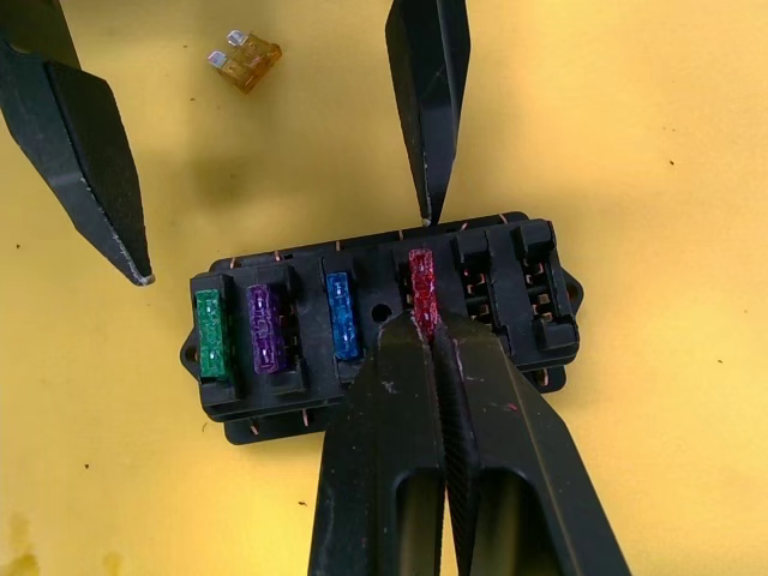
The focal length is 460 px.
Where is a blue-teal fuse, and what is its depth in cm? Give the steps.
Location: (337, 282)
Endpoints: (336, 272), (348, 359)
Apparent size = √((348 − 336)² + (359 − 272)²) = 88 px
Real size ≈ 2.2 cm
Depth = focal length × real size ÷ apparent size = 460 × 2.2 ÷ 88 = 11.5 cm
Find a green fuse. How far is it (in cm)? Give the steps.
Location: (211, 323)
Endpoints: (210, 289), (216, 377)
Apparent size = √((216 − 210)² + (377 − 289)²) = 88 px
Real size ≈ 2.2 cm
Depth = focal length × real size ÷ apparent size = 460 × 2.2 ÷ 88 = 11.5 cm
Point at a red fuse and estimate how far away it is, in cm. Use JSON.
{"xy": [420, 258], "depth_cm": 10.9}
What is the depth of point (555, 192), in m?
0.139
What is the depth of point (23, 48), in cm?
9.2
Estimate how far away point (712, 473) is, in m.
0.122
